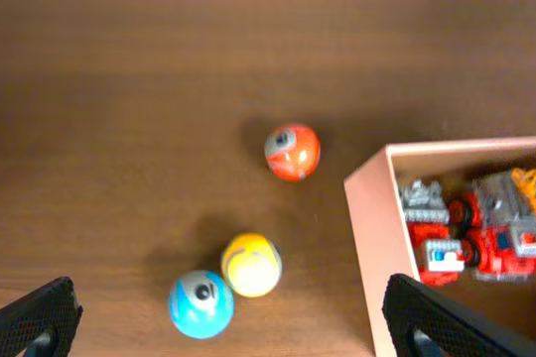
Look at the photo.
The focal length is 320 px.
How wide is the yellow ball where the fingers would close on it? Measure in millimeters. Return JSON.
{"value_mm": 56}

Using depth, how far is the yellow ball at (x=251, y=261) from the yellow ladder at (x=525, y=178)? Measure in millimeters. Return JSON.
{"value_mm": 271}

How far away from the viewer does the yellow ladder sit? Measure in millimeters. Return JSON.
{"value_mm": 302}

